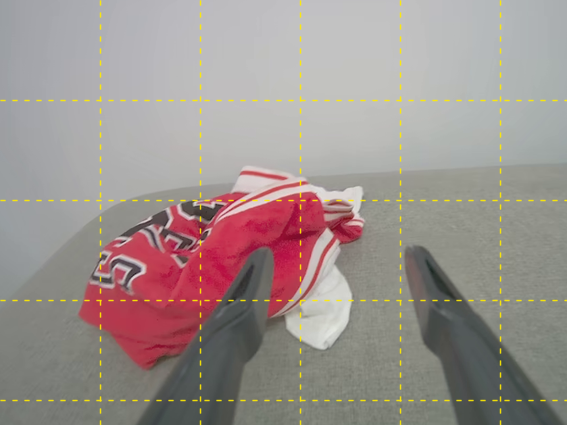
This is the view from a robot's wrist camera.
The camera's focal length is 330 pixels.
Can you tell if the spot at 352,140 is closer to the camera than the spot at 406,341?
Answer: No.
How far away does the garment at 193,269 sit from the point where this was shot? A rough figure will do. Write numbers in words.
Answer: Twenty-one centimetres.
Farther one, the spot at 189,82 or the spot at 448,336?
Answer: The spot at 189,82.
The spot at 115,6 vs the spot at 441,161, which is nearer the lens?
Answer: The spot at 115,6.
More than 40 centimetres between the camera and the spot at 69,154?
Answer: Yes.
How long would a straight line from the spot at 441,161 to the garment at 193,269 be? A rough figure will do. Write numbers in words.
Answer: Fifty-seven centimetres.
